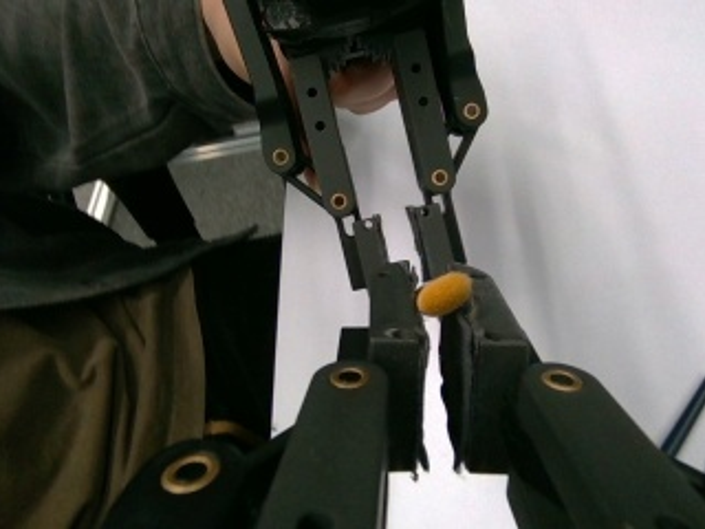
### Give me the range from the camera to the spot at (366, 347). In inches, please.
It's roughly 3.2 in from the lens.

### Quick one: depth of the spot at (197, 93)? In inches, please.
Roughly 10.3 in from the viewpoint.

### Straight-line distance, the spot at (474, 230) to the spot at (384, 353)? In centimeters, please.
21.5 cm

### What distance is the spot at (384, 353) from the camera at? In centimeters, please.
Depth: 7.5 cm.

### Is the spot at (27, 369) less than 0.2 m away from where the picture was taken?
no

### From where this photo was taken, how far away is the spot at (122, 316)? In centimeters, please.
38.7 cm.

